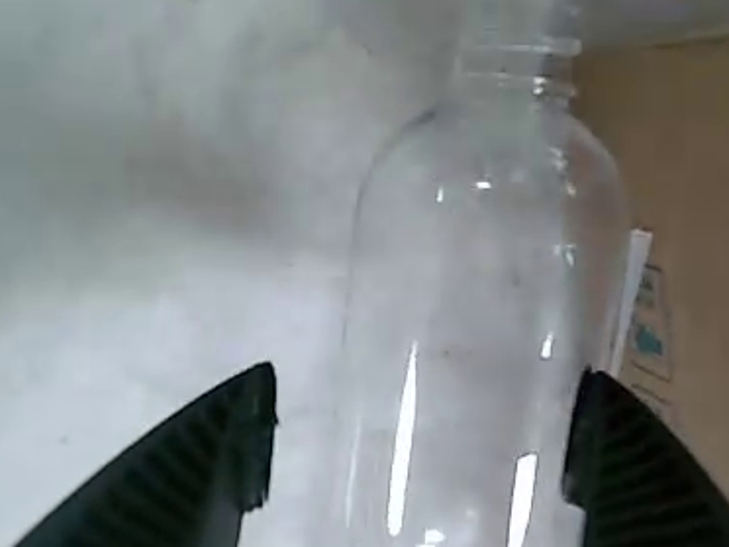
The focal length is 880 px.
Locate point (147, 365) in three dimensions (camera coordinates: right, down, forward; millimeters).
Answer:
(-37, 16, 149)

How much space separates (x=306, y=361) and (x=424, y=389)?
0.87 inches

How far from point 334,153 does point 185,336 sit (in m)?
0.04

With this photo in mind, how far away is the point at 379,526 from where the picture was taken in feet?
0.53

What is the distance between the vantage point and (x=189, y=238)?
147 mm

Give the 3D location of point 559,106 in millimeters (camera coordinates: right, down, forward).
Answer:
(35, -30, 159)

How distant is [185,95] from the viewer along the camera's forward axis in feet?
0.47

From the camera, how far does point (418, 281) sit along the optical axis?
0.16m

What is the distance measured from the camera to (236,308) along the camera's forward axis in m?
0.15

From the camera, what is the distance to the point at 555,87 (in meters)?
0.16

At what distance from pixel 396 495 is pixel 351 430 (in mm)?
15

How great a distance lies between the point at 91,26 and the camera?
13.7 centimetres

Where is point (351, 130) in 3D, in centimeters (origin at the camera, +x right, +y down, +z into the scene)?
(-0.2, -2.4, 15.0)

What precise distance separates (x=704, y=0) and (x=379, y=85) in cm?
6.3

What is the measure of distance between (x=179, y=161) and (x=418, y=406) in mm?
60

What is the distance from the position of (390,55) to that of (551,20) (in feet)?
0.10

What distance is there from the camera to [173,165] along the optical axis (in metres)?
0.14

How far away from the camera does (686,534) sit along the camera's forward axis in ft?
0.32
